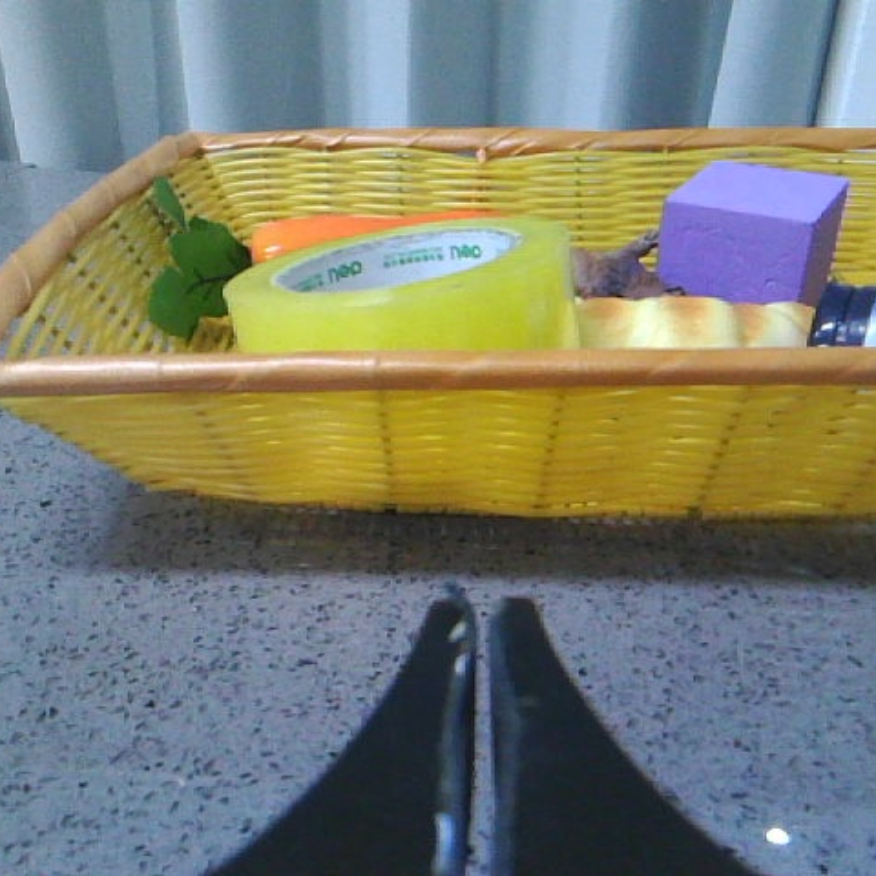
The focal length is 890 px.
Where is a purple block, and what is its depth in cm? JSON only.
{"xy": [749, 229], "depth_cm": 35.7}
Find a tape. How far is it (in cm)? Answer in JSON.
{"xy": [460, 283], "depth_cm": 25.1}
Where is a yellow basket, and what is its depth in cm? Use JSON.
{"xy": [656, 433], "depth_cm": 23.2}
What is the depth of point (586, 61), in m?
0.611
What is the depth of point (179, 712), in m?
0.207
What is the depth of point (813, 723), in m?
0.208
